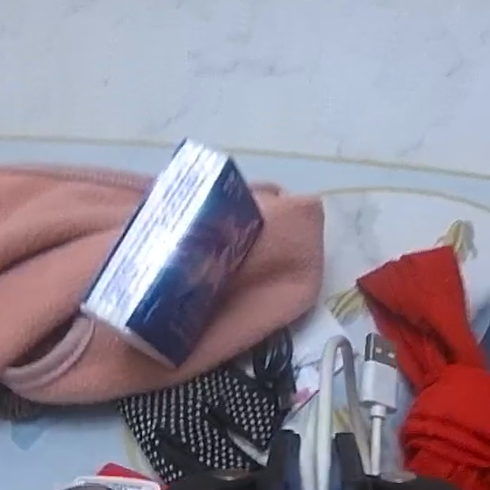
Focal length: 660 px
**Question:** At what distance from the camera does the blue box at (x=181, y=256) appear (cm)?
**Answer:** I'd estimate 22.3 centimeters.

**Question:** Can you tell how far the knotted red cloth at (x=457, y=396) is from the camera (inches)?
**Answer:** It's 9.0 inches away.

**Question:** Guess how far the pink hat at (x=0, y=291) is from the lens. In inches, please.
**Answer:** 9.8 inches or so.

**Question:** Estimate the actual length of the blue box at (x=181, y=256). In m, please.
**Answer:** 0.075 meters end to end.

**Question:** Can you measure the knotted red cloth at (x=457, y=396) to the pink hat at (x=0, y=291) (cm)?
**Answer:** Estimated: 18.7 centimeters.

